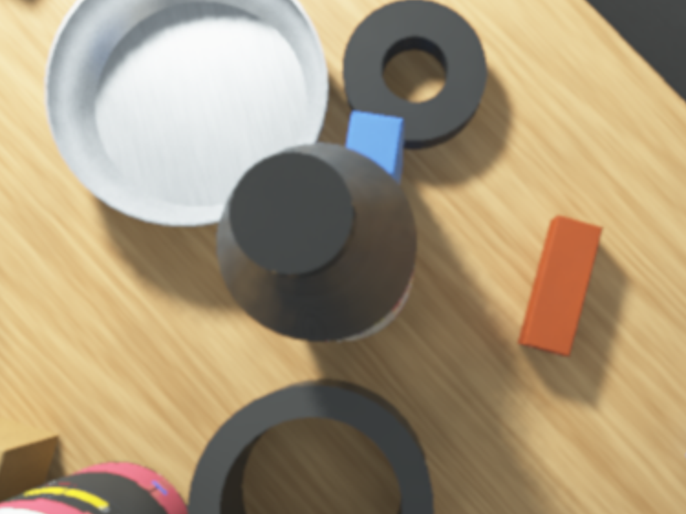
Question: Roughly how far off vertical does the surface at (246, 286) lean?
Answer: 26°

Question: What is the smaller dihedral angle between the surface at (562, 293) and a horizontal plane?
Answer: 0°

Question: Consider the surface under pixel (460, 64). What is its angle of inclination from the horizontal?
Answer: 0°

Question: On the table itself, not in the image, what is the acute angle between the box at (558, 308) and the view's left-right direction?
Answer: 74°

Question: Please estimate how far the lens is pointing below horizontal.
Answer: 83°

